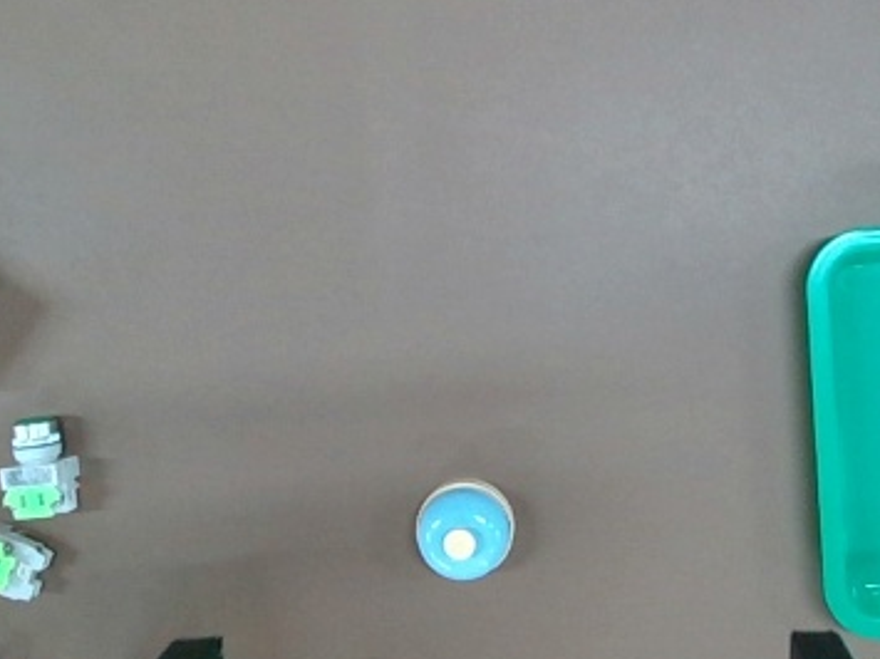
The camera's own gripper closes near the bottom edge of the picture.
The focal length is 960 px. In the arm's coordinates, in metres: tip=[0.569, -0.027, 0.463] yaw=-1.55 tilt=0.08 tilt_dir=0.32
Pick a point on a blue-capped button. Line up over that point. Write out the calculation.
Blue-capped button: pixel (462, 521)
Where the gripper would land: (565, 368)
Error right in the image ≈ -0.066 m
Error up in the image ≈ -0.092 m
Image right, in the arm's axes = (cos(yaw), sin(yaw)) = (cos(-1.55), sin(-1.55)) = (0.021, -1.000)
Image up, in the arm's axes = (-sin(yaw), cos(yaw)) = (1.000, 0.021)
Move = error right × image right + error up × image up = -0.066 × (0.021, -1.000) + (-0.092) × (1.000, 0.021) = (-0.093, 0.064) m
Target = tip + move = (0.569, -0.027) + (-0.093, 0.064) = (0.476, 0.037) m
Distance to move = √((-0.093)² + 0.064²) = 0.113 m
Lined up already (within 0.02 m)? 0.113 ≥ 0.02, so no
